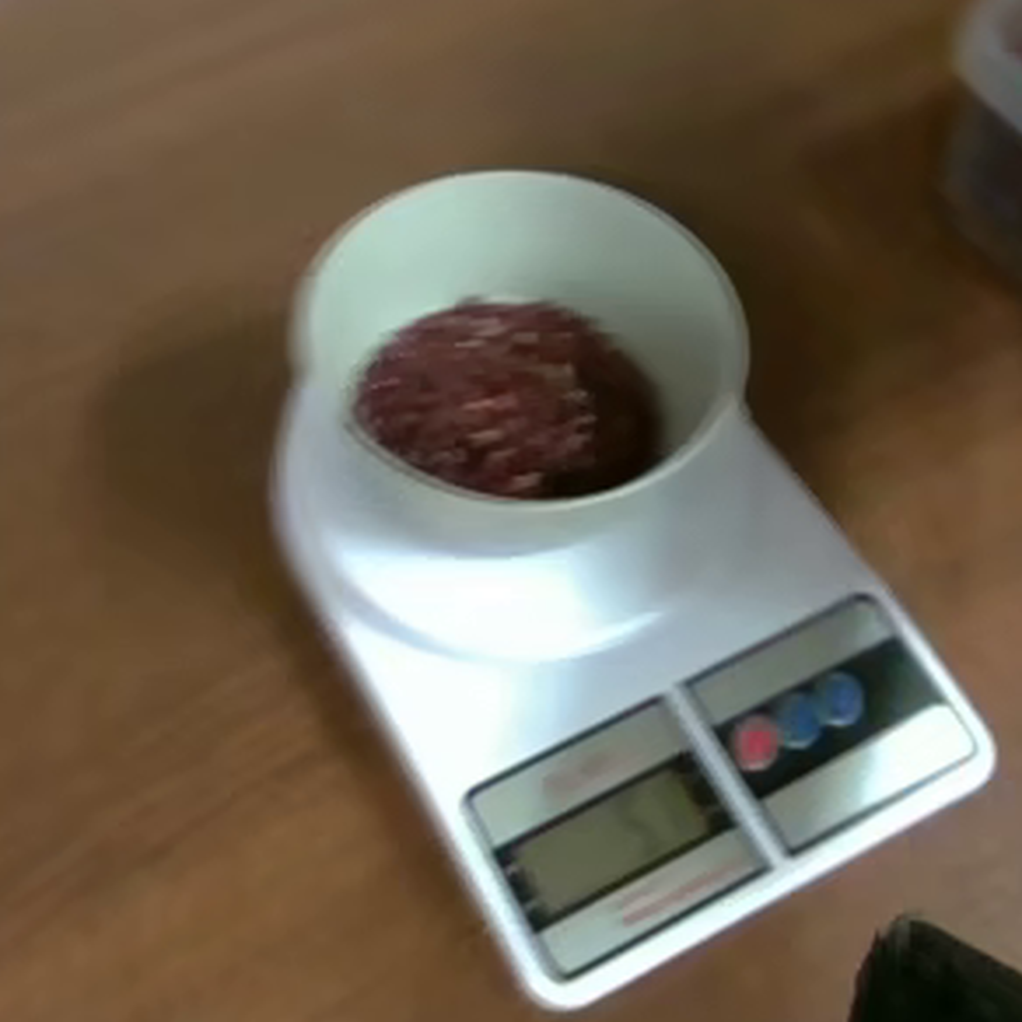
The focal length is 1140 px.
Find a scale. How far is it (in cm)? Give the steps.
Pixel: (673, 712)
Endpoints: (388, 199), (775, 897)
Size in pixels = sqrt((775 - 388)^2 + (897 - 199)^2) = 798 px
True size ≈ 22.5 cm
Distance from the camera = focal length * true size / size in pixels = 1140 * 22.5 / 798 = 32.1 cm
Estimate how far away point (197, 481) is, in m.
0.395
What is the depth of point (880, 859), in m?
0.324
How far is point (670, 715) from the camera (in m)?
0.324
